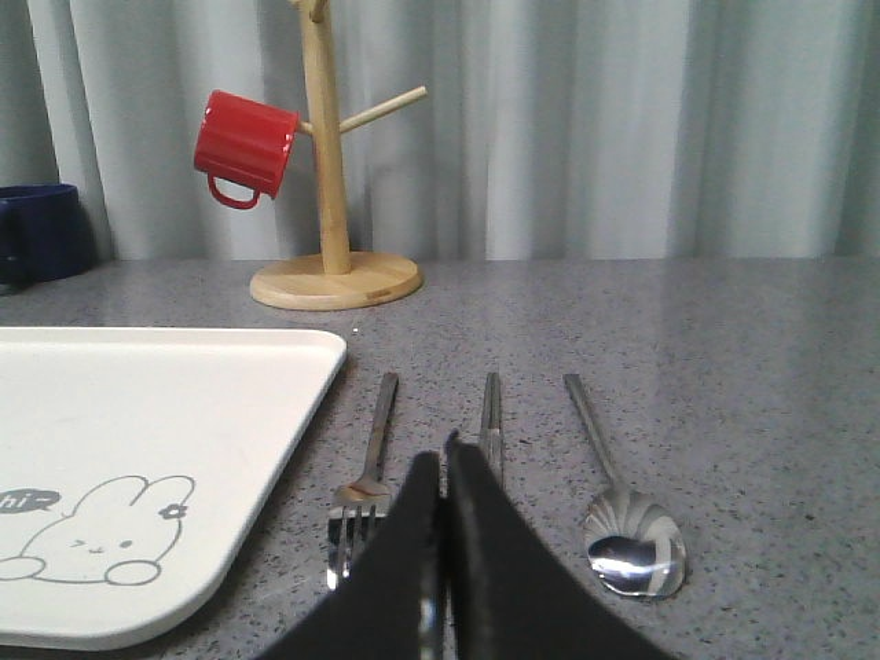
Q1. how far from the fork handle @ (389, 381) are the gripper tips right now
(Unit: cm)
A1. Approximately 29.5 cm

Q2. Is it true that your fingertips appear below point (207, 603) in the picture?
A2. No

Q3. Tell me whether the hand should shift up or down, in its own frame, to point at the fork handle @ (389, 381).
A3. Down

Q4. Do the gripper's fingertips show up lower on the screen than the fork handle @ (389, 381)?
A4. Yes

